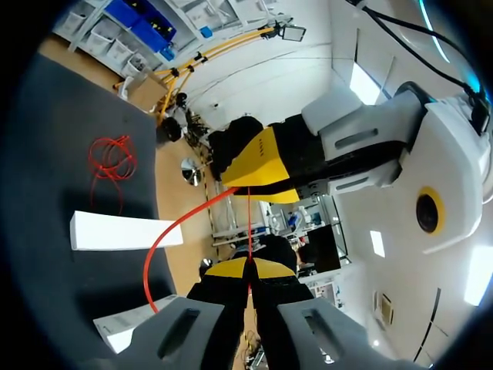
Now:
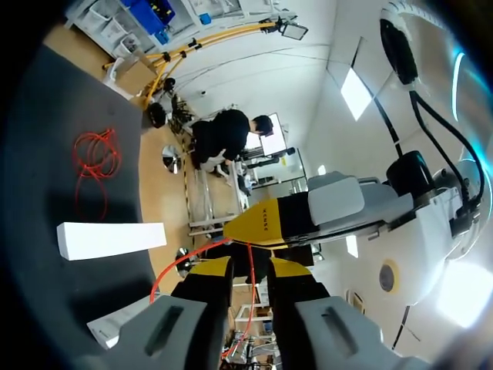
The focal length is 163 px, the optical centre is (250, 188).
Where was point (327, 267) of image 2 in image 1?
[354, 270]
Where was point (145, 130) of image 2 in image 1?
[161, 144]
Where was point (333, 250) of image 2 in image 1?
[360, 253]
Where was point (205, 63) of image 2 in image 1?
[213, 76]
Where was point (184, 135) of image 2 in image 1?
[201, 148]
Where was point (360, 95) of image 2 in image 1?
[368, 88]
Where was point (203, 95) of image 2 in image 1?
[216, 108]
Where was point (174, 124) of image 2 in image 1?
[190, 138]
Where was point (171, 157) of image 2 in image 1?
[190, 170]
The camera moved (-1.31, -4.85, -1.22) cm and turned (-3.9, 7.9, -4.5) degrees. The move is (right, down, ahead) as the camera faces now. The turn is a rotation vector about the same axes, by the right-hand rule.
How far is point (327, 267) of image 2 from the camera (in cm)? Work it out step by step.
Same point in image 1: (354, 270)
Lens distortion: too large to triangulate
Depth by eye ~ 409.2 cm
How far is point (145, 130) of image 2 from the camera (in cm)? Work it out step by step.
Same point in image 1: (161, 144)
Lens distortion: too large to triangulate
Depth by eye ~ 142.6 cm
